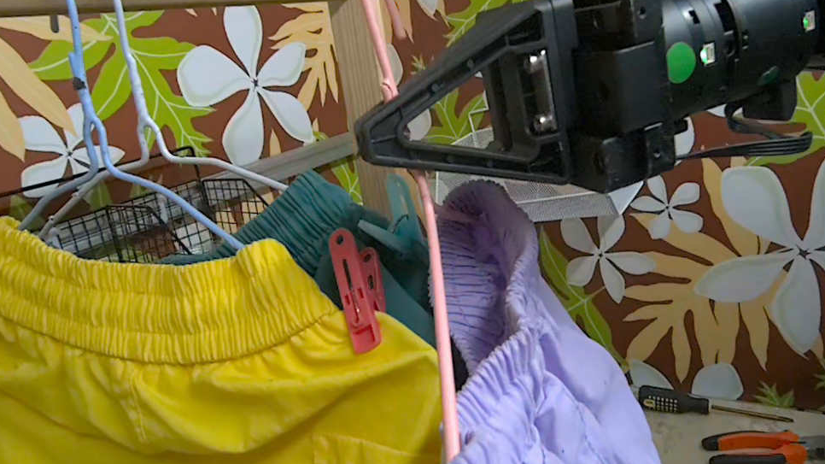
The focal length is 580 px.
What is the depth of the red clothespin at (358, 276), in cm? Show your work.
Actual size ≈ 5.2 cm
Endpoints: (348, 230), (374, 347)
Size in pixels = sqrt((374 - 348)^2 + (347 - 230)^2) = 120 px
Depth = focal length * actual size / size in pixels = 580 * 5.2 / 120 = 25.1 cm
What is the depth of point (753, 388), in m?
0.837
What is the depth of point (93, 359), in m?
0.308
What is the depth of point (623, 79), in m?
0.193
